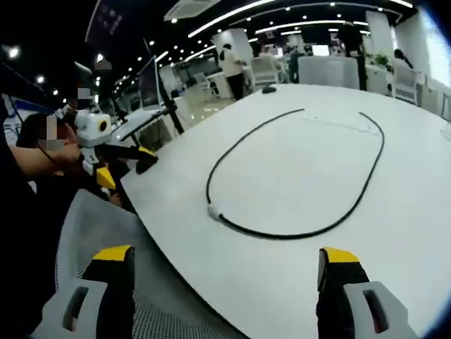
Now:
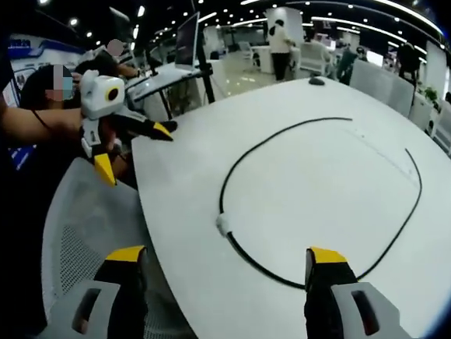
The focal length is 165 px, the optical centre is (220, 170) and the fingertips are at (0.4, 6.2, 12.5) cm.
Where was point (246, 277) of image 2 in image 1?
[246, 247]
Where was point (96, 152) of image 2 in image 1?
[97, 167]
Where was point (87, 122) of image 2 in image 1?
[85, 150]
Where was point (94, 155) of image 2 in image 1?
[96, 169]
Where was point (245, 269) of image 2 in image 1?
[242, 239]
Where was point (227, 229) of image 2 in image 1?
[217, 213]
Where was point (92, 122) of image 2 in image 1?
[89, 149]
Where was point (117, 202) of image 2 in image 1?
[121, 224]
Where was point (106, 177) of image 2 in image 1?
[108, 183]
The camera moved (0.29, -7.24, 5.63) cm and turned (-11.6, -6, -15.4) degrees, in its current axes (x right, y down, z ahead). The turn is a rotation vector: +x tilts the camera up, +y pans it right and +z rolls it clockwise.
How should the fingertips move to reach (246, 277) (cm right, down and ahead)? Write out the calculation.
In image 1: (246, 247)
Lens distortion: too large to triangulate
Depth by eye ≈ 19.2 cm
Right of the camera ≈ 3.7 cm
Down from the camera ≈ 15.0 cm
Offset = (right, down, depth) - fingertips = (3.7, 15.0, 19.2) - (0.4, 6.2, 12.5) = (3.3, 8.8, 6.7) cm
Would closing now pinch that exact spot? no
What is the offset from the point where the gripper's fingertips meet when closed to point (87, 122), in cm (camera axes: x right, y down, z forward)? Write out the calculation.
In image 1: (85, 150)
Lens distortion: noticeable, but triangulation still works here
With the camera's turn undone = (85, 150) rotated by (11.6, 6, 15.4) degrees = (118, 85)
Disparity in y = 85 - 122 = -37 px
Pixels from centre = 85 - 170 = -85 px
Depth = (focal length × move down - pixels from centre × move ahead) / disparity = (165 × (-7.24) - (-85) × 5.63) / (-37) = (-1194.6 - (-478.55)) / (-37) = -716.05 / (-37) = 19.4 cm
Right of the camera ≈ -21.5 cm
Down from the camera ≈ -7.7 cm
Offset = (right, down, depth) - fingertips = (-21.5, -7.7, 19.4) - (0.4, 6.2, 12.5) = (-21.9, -13.9, 6.9) cm
Would closing now pinch that exact spot? no
